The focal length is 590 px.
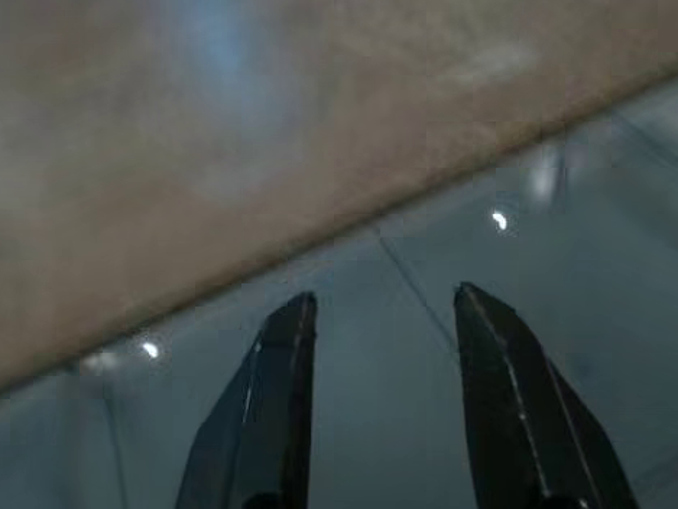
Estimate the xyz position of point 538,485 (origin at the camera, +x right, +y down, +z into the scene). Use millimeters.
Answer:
(22, 26, 69)

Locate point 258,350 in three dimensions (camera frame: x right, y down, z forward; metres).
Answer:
(-0.012, 0.014, 0.088)

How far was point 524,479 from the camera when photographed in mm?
72

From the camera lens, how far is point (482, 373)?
3.66 inches

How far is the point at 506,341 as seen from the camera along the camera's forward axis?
0.284 feet

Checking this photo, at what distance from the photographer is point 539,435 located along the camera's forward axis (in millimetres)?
73

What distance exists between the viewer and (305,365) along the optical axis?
8.8 centimetres

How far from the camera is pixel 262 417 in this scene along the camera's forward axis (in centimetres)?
7.7

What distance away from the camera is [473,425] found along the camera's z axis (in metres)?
0.10

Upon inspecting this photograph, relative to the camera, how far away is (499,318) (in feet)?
0.30

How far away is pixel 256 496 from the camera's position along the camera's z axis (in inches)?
2.67
